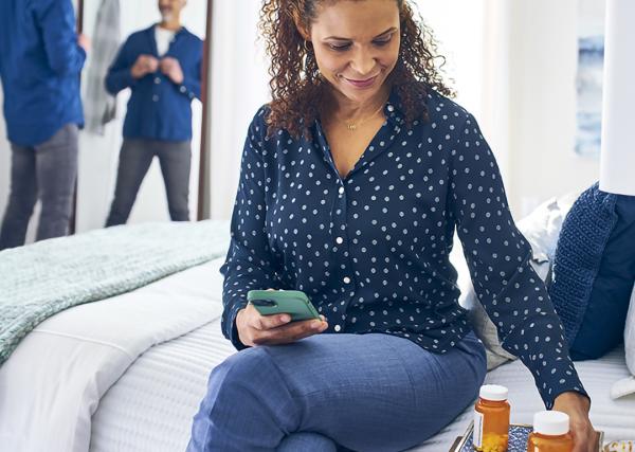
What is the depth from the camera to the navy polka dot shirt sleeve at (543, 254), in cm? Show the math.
Opposite edges: (543, 202), (490, 370)
Actual size across the view ≈ 35.5 cm
Size in the image = √((543 - 490)² + (370 - 202)²) = 176 px
Focal length ≈ 900 px
Depth = focal length × actual size / size in the image = 900 × 35.5 / 176 = 181.5 cm
